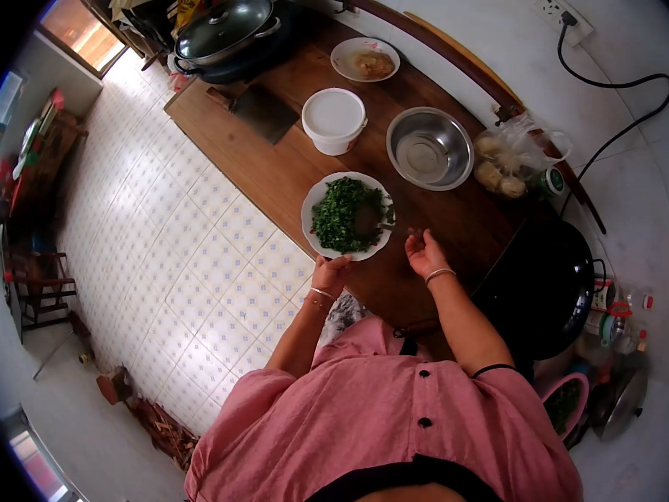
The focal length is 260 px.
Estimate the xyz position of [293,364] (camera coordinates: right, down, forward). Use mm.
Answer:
(-76, 199, 422)

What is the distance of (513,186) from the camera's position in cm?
52.2

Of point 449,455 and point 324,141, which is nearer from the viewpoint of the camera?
point 449,455

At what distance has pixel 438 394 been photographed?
0.233m

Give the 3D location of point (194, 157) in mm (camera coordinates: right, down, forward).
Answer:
(-913, -601, 1414)

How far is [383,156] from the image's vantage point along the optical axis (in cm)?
60.1

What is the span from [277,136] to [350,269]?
15.13 inches

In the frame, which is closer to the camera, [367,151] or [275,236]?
[367,151]

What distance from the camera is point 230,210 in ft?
4.562

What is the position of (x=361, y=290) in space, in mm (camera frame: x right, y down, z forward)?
(63, 92, 593)

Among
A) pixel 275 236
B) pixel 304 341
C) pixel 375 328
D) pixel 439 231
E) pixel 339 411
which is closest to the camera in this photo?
pixel 339 411

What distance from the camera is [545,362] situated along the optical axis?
0.580 metres

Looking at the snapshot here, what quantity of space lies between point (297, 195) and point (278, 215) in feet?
0.221

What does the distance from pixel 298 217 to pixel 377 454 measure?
525mm

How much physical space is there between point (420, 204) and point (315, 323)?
36.5cm

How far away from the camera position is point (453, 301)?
41.2 cm

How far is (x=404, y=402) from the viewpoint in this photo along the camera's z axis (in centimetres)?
23.1

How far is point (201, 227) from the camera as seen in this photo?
4.666ft

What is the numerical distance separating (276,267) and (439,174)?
102.7 centimetres

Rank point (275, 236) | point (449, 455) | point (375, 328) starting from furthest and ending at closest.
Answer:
point (275, 236) → point (375, 328) → point (449, 455)

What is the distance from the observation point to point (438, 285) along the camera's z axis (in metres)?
0.454

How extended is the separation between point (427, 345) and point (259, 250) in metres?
1.067

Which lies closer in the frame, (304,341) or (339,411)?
(339,411)
